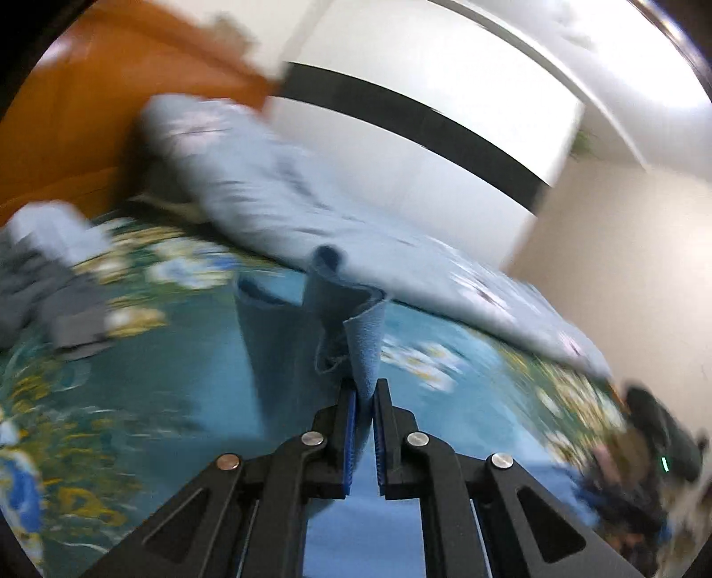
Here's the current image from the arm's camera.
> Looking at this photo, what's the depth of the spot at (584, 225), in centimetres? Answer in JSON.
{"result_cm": 207.1}
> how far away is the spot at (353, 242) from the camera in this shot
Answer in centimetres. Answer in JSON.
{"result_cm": 69.4}
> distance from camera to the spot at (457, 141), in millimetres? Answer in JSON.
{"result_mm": 1471}
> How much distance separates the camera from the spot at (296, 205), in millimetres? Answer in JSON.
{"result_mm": 709}
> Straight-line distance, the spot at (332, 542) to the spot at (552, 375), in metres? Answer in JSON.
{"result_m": 0.767}
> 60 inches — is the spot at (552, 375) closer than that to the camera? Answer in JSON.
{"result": true}
